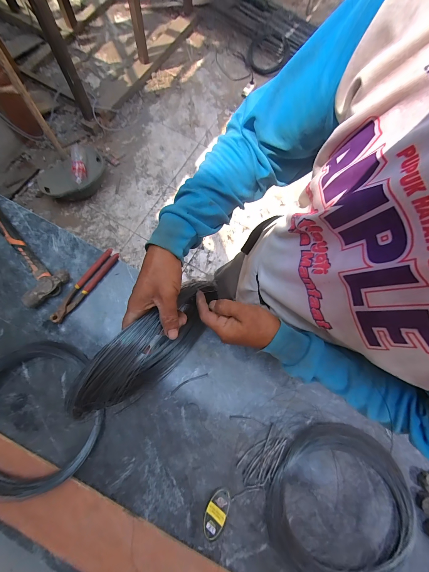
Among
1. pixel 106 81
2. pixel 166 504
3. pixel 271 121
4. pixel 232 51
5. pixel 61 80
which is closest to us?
pixel 271 121

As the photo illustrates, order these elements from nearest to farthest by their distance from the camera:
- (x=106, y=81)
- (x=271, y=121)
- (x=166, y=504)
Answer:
(x=271, y=121) → (x=166, y=504) → (x=106, y=81)

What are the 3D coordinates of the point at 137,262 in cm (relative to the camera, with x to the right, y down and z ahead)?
(-47.6, -14.0, 145.2)

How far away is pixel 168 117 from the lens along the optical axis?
1.626m

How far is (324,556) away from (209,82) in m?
2.432

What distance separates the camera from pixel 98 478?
0.492m

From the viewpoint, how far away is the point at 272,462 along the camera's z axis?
526mm

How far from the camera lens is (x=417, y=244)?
0.191 meters

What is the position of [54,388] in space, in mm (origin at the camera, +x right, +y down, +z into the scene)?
(-373, 240, 529)

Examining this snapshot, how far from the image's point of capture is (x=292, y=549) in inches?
19.24

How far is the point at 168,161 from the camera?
153.9 centimetres

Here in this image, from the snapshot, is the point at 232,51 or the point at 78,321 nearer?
the point at 78,321

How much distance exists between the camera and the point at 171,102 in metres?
1.657

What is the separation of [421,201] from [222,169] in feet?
0.761

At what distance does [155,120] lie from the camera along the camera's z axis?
159.9 centimetres

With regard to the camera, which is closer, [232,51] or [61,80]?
[61,80]

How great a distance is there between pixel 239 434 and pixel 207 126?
183.2 cm

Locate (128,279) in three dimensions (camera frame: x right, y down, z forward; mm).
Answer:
(-223, -14, 604)

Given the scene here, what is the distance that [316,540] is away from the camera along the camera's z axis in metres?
0.493

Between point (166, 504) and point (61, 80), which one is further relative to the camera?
point (61, 80)

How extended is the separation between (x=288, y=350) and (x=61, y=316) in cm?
51.9

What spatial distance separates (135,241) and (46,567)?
4.426 feet

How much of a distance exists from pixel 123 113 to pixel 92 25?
62.8 centimetres
